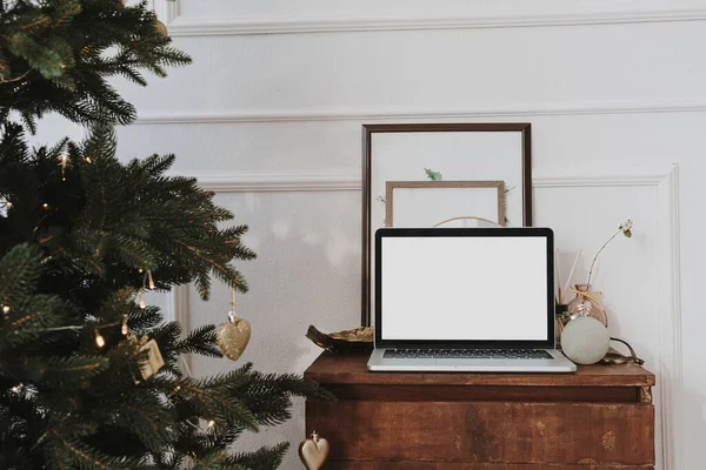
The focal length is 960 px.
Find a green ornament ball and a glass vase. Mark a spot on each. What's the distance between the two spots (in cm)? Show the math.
Green ornament ball: at (585, 340), depth ≈ 157.0 cm
Glass vase: at (587, 304), depth ≈ 168.8 cm
Gap across the image ≈ 5.9 cm
Depth gap = 168.8 − 157.0 = 11.8 cm
Distance = √(gap across the image² + depth gap²) = √(5.9² + 11.8²) = 13.2 cm
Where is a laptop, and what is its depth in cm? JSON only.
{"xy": [466, 301], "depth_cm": 165.5}
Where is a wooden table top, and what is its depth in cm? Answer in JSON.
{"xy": [360, 375], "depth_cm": 152.0}
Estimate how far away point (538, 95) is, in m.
1.86
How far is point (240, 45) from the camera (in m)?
1.91
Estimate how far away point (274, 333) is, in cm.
189.8
